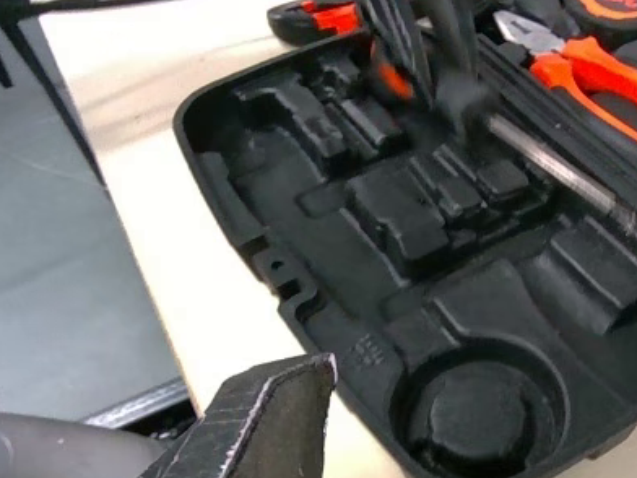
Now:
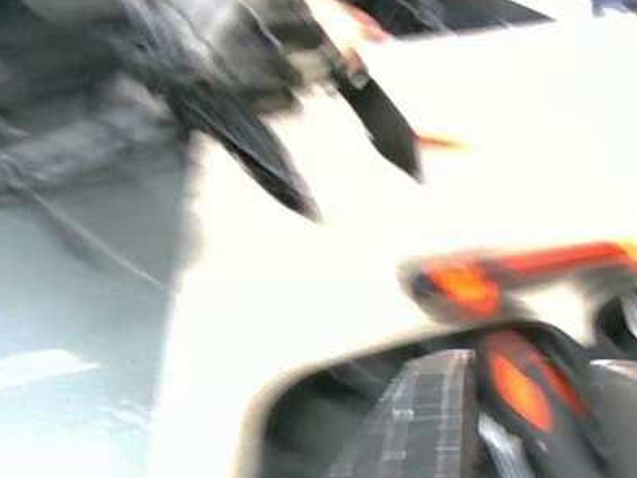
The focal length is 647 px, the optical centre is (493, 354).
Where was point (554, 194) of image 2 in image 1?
out of view
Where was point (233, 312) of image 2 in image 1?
[105, 75]
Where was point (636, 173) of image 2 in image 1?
out of view
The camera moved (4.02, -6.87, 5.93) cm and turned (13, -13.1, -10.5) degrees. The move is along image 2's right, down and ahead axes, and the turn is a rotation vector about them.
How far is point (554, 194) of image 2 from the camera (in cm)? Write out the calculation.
Match in image 1: out of view, so can't triangulate
Depth by eye ~ 41.9 cm
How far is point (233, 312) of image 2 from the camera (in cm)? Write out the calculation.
Match in image 1: (105, 75)
Lens distortion: small
With the camera's turn undone = (105, 75) rotated by (-13, 13.1, 10.5) degrees = (338, 210)
Parallax in x = 338 - 233 = 105 px
Pixels from centre = 338 - 493 = -155 px
Depth = (focal length * move right - pixels from centre * move ahead) / parallax = (647 * 4.02 - (-155) * 5.93) / 105 = (2600.94 - (-919.15)) / 105 = 3520.09 / 105 = 33.5 cm
